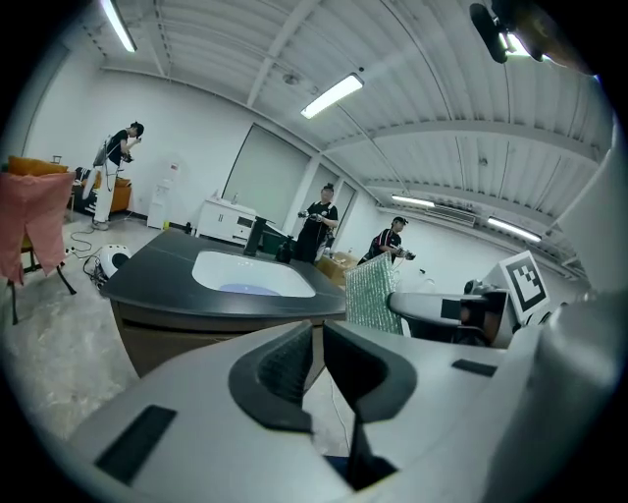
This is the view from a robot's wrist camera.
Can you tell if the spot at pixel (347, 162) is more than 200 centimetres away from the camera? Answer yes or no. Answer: Yes.
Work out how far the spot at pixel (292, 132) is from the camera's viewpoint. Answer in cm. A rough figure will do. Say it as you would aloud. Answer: Two hundred fifty-nine centimetres.
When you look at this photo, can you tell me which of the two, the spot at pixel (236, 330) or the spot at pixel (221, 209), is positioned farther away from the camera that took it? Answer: The spot at pixel (221, 209).
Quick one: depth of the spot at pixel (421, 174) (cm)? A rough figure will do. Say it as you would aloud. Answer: Two hundred forty-eight centimetres.
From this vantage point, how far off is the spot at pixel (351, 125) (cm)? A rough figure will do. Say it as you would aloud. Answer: Two hundred six centimetres.
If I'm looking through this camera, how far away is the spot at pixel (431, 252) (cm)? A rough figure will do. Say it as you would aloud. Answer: Three hundred sixty-two centimetres.
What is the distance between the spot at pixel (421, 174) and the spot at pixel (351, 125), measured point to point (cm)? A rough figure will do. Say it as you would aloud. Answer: One hundred seventy-two centimetres.
